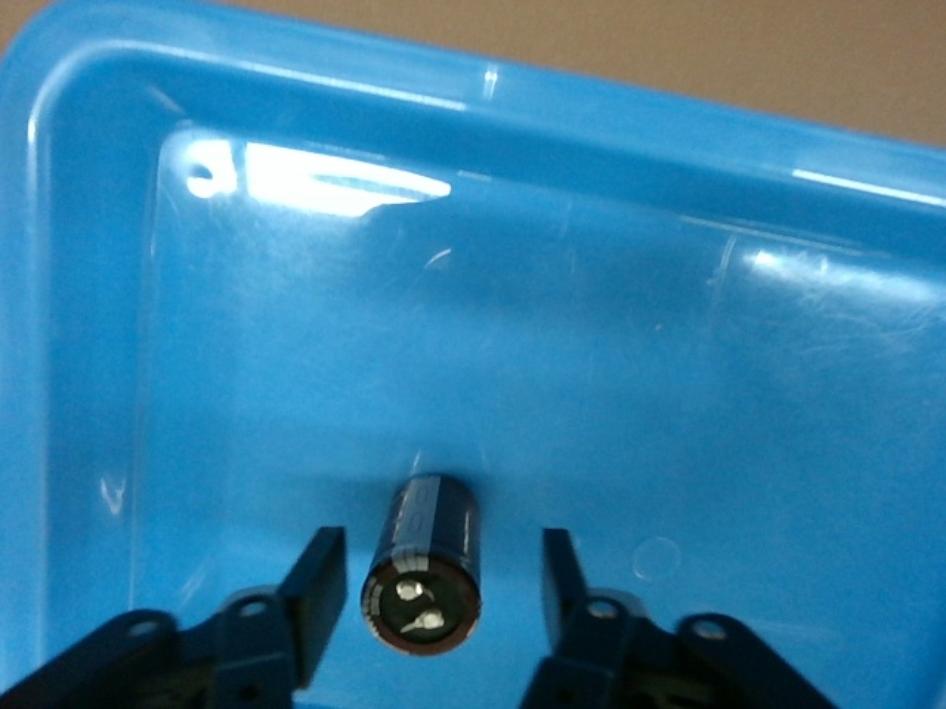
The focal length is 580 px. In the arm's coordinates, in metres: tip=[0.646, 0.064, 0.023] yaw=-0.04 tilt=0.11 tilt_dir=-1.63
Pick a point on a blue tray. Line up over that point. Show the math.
Blue tray: pixel (89, 296)
Where the gripper would land: (441, 577)
Error right in the picture ≈ -0.092 m
Error up in the picture ≈ 0.082 m
Picture right, in the arm's axes = (cos(yaw), sin(yaw)) = (cos(-0.04), sin(-0.04)) = (0.999, -0.040)
Picture up, in the arm's axes = (-sin(yaw), cos(yaw)) = (0.040, 0.999)
Move = error right * picture right + error up * picture up = -0.092 * (0.999, -0.040) + 0.082 * (0.040, 0.999) = (-0.089, 0.086) m
Goal = tip + move = (0.646, 0.064) + (-0.089, 0.086) = (0.557, 0.150) m
Length of the move = sqrt((-0.089)^2 + 0.086^2) = 0.124 m
Lined up before the move (within 0.02 m)? 0.124 >= 0.02, so no
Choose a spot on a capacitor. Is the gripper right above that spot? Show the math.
Capacitor: pixel (424, 553)
Where the gripper would land: (441, 577)
Error right in the picture ≈ -0.002 m
Error up in the picture ≈ 0.021 m
Picture right, in the arm's axes = (cos(yaw), sin(yaw)) = (cos(-0.04), sin(-0.04)) = (0.999, -0.040)
Picture up, in the arm's axes = (-sin(yaw), cos(yaw)) = (0.040, 0.999)
Move = error right * picture right + error up * picture up = -0.002 * (0.999, -0.040) + 0.021 * (0.040, 0.999) = (-0.001, 0.021) m
Goal = tip + move = (0.646, 0.064) + (-0.001, 0.021) = (0.645, 0.085) m
Length of the move = sqrt((-0.001)^2 + 0.021^2) = 0.021 m
Lined up (within 0.02 m)? 0.021 >= 0.02, so no
